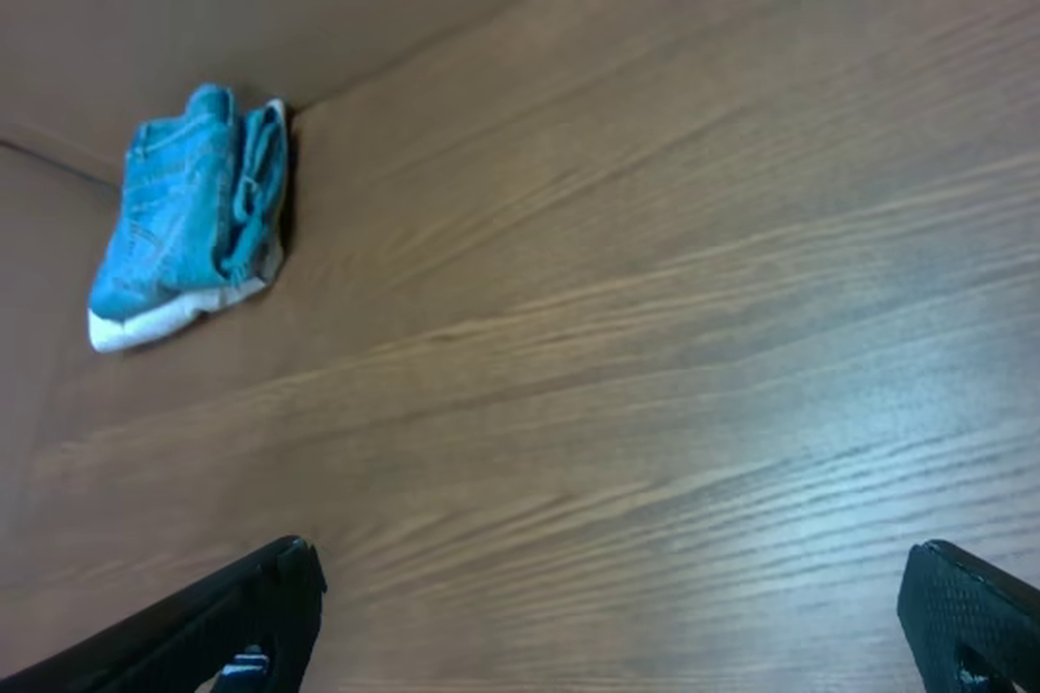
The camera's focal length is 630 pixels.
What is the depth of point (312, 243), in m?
0.701
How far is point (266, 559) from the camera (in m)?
0.082
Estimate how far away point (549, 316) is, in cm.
51.7
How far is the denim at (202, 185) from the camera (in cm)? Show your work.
Actual span ≈ 24.7 cm
Opposite edges: (175, 296), (227, 91)
Apparent span = sqrt((227 - 175)^2 + (296 - 91)^2) = 211 px
Depth = focal length * actual span / apparent span = 630 * 24.7 / 211 = 73.7 cm
